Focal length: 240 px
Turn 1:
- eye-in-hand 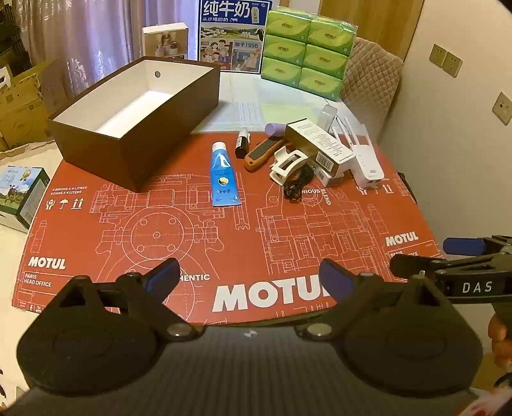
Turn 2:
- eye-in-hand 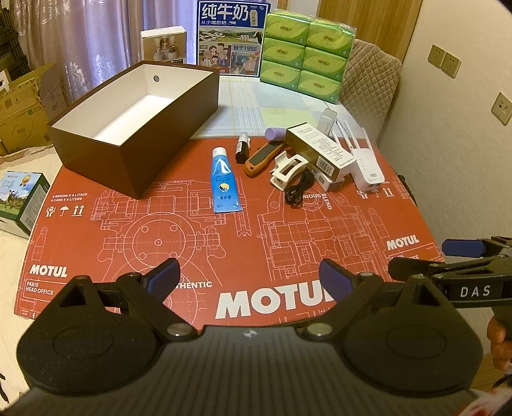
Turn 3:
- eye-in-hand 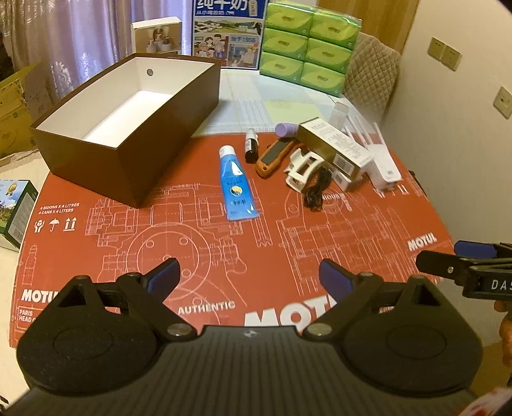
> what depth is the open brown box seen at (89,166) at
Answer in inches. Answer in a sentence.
In this image, the depth of the open brown box seen at (89,166) is roughly 11.2 in.
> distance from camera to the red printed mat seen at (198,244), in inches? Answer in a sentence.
The red printed mat seen at (198,244) has a depth from the camera of 12.3 in.
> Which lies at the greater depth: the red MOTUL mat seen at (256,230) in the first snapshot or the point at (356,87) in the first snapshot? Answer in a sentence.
Of the red MOTUL mat seen at (256,230) in the first snapshot and the point at (356,87) in the first snapshot, the camera is farther from the point at (356,87) in the first snapshot.
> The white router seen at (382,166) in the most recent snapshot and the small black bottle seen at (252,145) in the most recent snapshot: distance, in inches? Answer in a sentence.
Measured in 3D, the distance from the white router seen at (382,166) in the most recent snapshot to the small black bottle seen at (252,145) in the most recent snapshot is 10.0 in.
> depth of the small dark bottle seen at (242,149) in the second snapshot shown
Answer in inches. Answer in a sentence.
The camera depth at the small dark bottle seen at (242,149) in the second snapshot shown is 18.2 in.
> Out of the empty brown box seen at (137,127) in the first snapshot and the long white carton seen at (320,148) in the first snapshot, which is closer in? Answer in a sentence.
Looking at the empty brown box seen at (137,127) in the first snapshot and the long white carton seen at (320,148) in the first snapshot, the camera sits closer to the empty brown box.
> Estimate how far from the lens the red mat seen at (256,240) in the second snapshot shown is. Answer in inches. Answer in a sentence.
In camera coordinates, the red mat seen at (256,240) in the second snapshot shown has a depth of 14.2 in.
